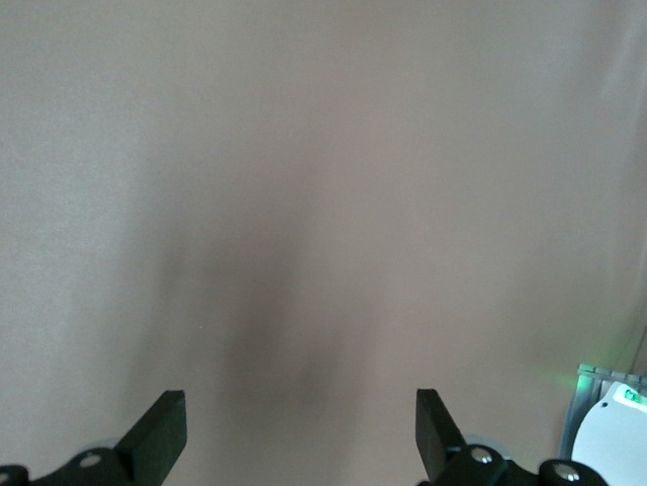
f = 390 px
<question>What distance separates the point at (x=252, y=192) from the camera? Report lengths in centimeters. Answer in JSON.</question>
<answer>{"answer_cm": 31.7}</answer>
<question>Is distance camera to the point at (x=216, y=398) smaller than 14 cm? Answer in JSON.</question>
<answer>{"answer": false}</answer>
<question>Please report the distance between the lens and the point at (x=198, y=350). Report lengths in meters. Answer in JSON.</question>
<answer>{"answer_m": 0.303}</answer>
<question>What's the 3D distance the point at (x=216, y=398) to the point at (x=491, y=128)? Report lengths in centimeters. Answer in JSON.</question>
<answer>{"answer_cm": 38.5}</answer>
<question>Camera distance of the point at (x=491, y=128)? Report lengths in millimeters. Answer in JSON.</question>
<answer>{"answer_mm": 427}</answer>
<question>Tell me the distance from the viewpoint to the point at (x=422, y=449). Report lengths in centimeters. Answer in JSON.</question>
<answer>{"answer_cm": 14.0}</answer>
